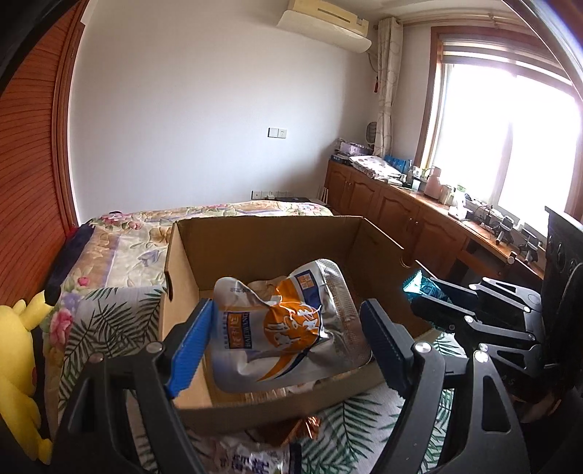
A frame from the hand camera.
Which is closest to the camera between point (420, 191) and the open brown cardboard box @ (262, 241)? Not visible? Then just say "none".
The open brown cardboard box @ (262, 241).
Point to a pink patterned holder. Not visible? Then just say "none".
none
